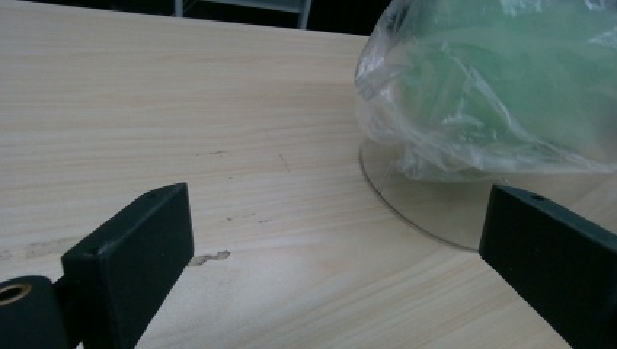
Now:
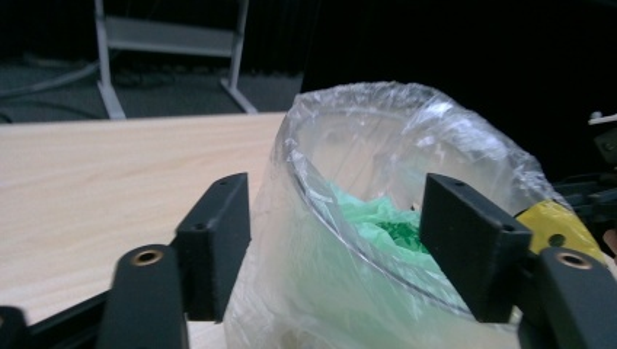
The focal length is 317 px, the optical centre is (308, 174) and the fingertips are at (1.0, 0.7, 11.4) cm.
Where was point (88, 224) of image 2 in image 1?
[160, 92]
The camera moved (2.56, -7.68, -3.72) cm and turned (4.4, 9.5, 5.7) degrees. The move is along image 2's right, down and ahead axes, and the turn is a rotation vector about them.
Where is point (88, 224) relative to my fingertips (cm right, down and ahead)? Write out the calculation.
Same point in image 1: (160, 92)
Lens distortion: small
Corrected for the turn = (160, 92) rotated by (-4.4, -9.5, -5.7) degrees = (86, 130)
Disparity in y = 130 - 224 = -94 px
Pixels from centre = 130 - 174 = -44 px
Depth = (focal length * move down - pixels from centre * move ahead) / disparity = (317 * (-7.68) - (-44) * (-3.72)) / (-94) = (-2434.56 - 163.68) / (-94) = -2598.24 / (-94) = 27.6 cm
Right of the camera: about -19.4 cm
Down from the camera: about 4.4 cm
From the fingertips = (right, down, depth) - fingertips = (-19.4, 4.4, 27.6) - (1.0, 0.7, 11.4) = (-20.4, 3.7, 16.2) cm
Between the fingers? no
